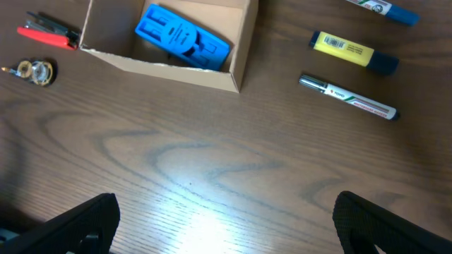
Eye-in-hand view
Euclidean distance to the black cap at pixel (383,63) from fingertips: 0.319 m
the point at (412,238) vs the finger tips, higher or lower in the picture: lower
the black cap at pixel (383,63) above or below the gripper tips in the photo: above
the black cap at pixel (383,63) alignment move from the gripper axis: right by 0.210 m / up by 0.022 m
